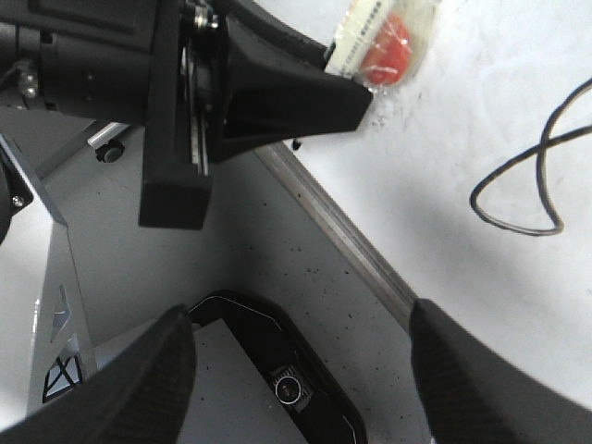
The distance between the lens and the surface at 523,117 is 17.3 centimeters.
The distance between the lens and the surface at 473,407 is 7.5 centimeters.
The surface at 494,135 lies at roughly 18.2 centimeters from the camera.
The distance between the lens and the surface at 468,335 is 9.2 centimeters.
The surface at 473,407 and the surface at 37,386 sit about 45.4 centimeters from each other.
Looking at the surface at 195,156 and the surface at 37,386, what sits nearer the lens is the surface at 195,156.
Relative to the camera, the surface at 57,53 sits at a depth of 14.2 centimeters.
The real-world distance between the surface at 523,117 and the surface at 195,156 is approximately 12.2 centimeters.
